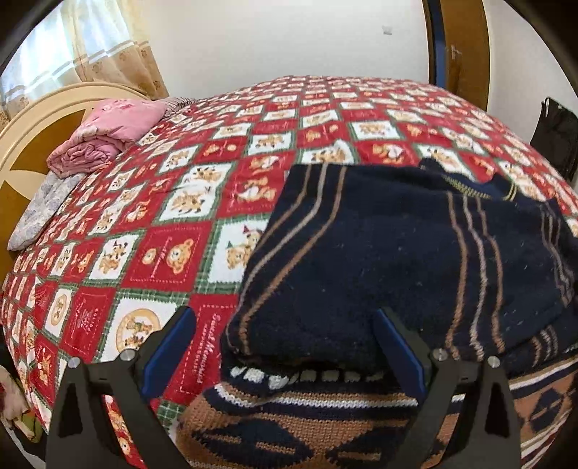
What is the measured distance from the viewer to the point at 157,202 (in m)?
0.29

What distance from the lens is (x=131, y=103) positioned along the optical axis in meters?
0.74

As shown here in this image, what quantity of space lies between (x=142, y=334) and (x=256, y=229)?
5.87 inches

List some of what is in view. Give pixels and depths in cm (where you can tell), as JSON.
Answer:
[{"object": "pink folded blanket", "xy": [108, 134], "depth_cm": 57.6}, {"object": "navy knitted sweater", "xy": [379, 253], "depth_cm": 12.9}, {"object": "grey pillow", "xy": [43, 209]}, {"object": "brown patterned hem", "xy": [289, 426], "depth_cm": 9.2}, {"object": "cream headboard", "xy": [22, 134]}]

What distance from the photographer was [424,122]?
33.7cm

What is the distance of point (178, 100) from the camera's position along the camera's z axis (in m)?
1.06

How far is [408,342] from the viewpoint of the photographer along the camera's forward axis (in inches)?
2.87

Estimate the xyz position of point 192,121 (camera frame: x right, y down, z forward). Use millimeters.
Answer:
(-321, -443, 646)

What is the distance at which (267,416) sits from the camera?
0.10 meters

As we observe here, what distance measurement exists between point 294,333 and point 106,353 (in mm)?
183

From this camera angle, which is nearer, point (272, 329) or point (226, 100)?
point (272, 329)

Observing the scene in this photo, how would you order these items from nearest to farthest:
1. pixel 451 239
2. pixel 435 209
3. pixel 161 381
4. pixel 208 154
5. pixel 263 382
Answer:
pixel 161 381
pixel 263 382
pixel 451 239
pixel 435 209
pixel 208 154

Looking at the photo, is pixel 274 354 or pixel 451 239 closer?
pixel 274 354

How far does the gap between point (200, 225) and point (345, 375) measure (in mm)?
209

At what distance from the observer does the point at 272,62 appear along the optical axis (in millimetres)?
1390

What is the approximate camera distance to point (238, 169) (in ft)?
1.04

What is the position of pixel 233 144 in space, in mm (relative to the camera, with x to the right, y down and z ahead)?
(-96, -198, 388)
